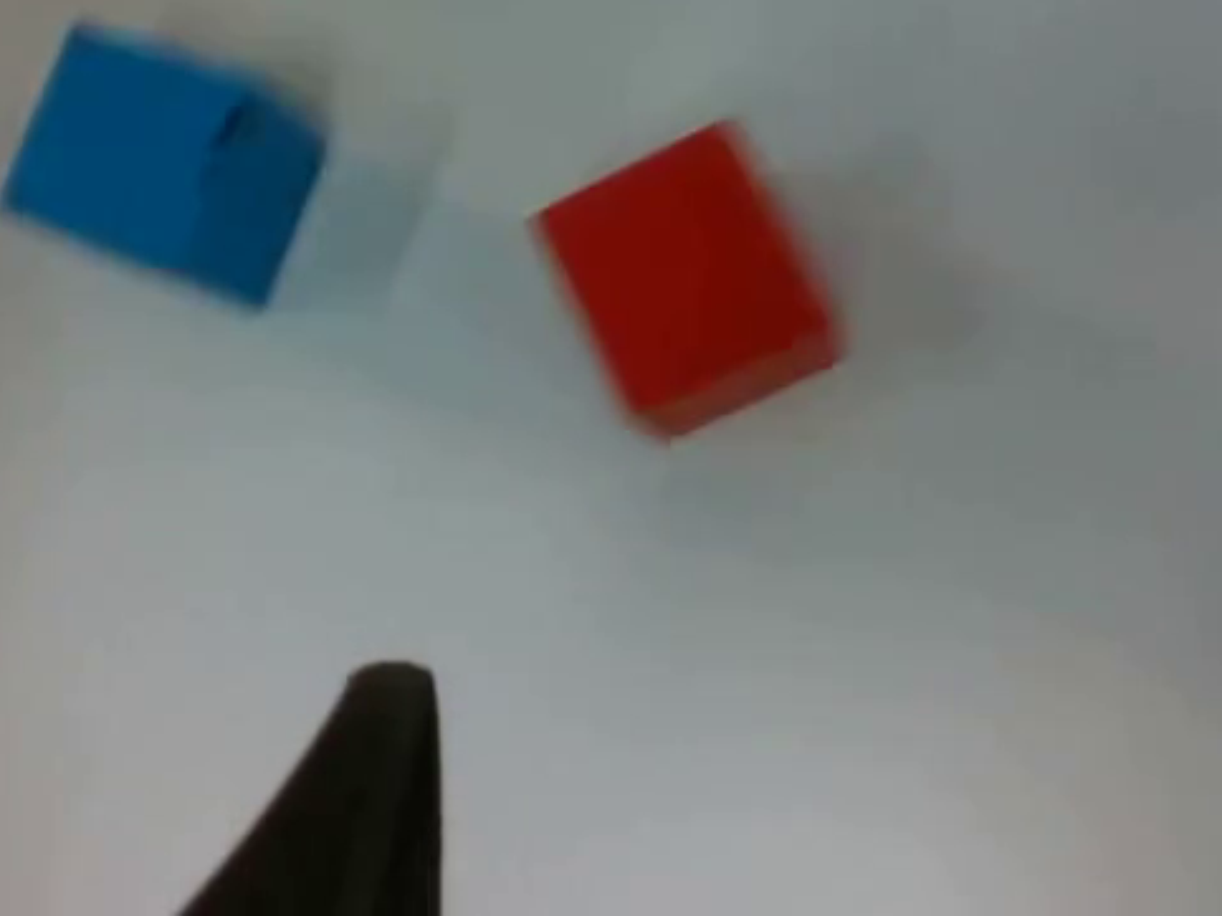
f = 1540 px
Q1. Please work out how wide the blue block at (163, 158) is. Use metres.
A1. 0.046 metres.

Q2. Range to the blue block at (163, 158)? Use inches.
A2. 13.7 inches.

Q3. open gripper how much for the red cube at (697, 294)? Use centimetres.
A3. 4.5 centimetres.

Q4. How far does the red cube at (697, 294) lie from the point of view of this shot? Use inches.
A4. 12.4 inches.

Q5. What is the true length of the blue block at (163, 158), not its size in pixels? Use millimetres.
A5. 67 millimetres.

